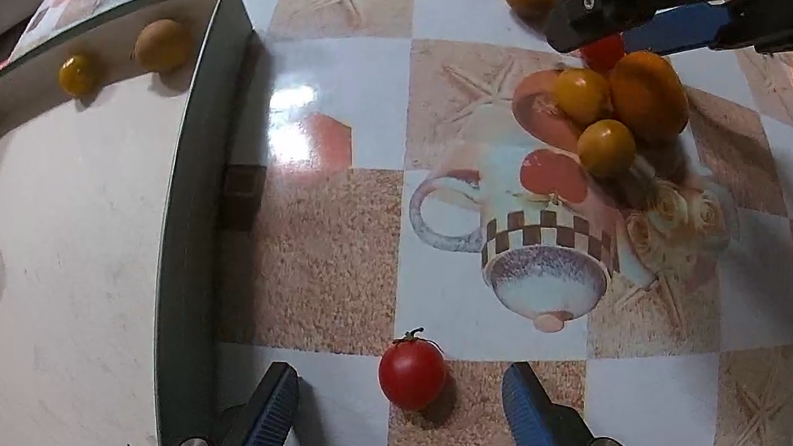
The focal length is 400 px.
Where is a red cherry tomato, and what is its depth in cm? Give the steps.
Location: (411, 374)
Endpoints: (386, 397), (439, 346)
Size in the image = √((439 − 386)² + (397 − 346)²) = 74 px
Real size ≈ 2.1 cm
Distance from the camera = focal length × real size ÷ size in the image = 400 × 2.1 ÷ 74 = 11.4 cm
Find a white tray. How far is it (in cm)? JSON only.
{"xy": [71, 225], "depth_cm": 13.0}
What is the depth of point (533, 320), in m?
0.126
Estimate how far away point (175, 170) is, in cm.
9.8
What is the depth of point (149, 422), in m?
0.113
